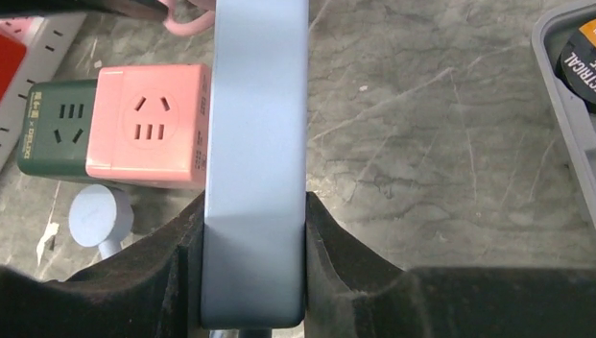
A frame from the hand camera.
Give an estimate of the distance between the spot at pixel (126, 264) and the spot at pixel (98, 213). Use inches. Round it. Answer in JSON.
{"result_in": 7}
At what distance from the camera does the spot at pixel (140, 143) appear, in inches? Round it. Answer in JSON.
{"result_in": 8}
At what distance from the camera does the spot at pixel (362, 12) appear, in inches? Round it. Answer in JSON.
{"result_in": 9}
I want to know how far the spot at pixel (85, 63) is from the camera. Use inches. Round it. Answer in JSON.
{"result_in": 12}
